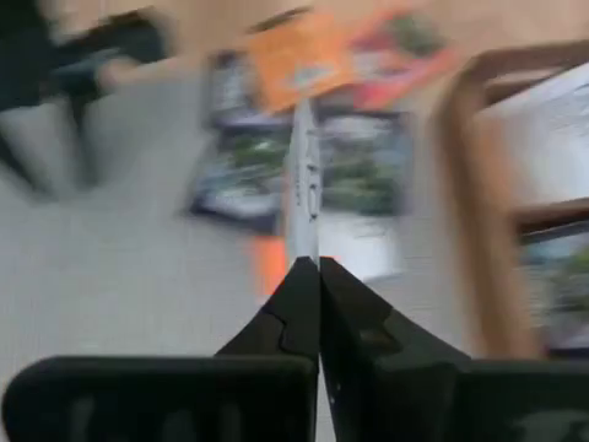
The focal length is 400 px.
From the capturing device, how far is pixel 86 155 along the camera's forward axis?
246 mm

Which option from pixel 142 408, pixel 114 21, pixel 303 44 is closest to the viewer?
pixel 142 408

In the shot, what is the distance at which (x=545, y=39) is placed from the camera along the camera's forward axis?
0.929 feet

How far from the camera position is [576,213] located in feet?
0.689

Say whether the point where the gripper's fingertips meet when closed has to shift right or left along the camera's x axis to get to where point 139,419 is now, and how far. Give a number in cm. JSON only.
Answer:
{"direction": "left", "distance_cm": 1.8}

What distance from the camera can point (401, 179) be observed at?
0.259m

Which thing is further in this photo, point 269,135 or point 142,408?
point 269,135

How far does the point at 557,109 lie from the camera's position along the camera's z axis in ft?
0.650

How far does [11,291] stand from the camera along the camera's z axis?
0.250 metres

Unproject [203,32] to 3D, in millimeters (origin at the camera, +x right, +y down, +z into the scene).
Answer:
(-70, -144, 300)

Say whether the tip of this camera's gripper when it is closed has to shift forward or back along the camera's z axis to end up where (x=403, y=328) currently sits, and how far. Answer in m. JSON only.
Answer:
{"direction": "back", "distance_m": 0.039}

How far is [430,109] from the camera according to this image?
10.71 inches

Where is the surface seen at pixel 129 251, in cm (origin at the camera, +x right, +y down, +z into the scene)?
(-10.8, 2.0, 25.4)

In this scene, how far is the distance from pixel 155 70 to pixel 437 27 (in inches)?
8.24

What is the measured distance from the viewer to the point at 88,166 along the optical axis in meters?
0.254

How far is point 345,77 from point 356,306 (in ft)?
0.778

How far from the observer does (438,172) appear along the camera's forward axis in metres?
0.260

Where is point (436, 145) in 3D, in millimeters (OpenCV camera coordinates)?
(93, -49, 265)

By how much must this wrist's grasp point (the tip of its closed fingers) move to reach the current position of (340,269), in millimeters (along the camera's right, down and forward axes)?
(7, -7, -9)

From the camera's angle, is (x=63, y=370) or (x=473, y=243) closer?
(x=63, y=370)

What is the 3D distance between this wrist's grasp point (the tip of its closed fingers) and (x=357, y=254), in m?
0.141

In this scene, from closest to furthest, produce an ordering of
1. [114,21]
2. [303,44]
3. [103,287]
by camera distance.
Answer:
[114,21] → [103,287] → [303,44]

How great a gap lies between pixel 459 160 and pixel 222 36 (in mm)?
194

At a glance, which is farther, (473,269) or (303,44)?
(303,44)

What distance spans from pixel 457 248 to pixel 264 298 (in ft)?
0.397

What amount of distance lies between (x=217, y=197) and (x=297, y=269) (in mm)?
173

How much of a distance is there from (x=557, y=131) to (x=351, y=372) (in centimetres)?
18.9
